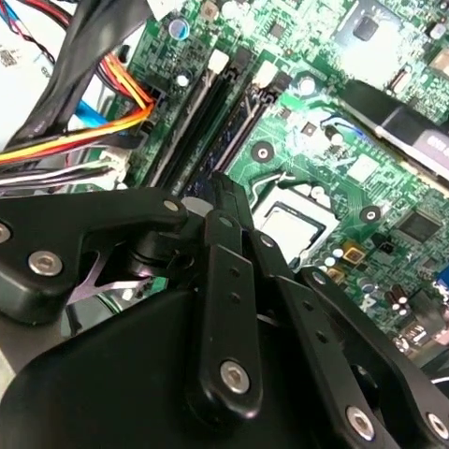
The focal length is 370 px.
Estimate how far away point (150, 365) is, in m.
0.065
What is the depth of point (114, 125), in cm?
15.2
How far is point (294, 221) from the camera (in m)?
0.212
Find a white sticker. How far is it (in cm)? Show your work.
Position in the image: (362, 168)
Edges: (354, 179), (371, 158)
Size in the image = sqrt((371 - 354)**2 + (179 - 158)**2) = 27 px
Real size ~ 1.4 cm
Depth = focal length * real size / size in the image = 370 * 1.4 / 27 = 19.2 cm
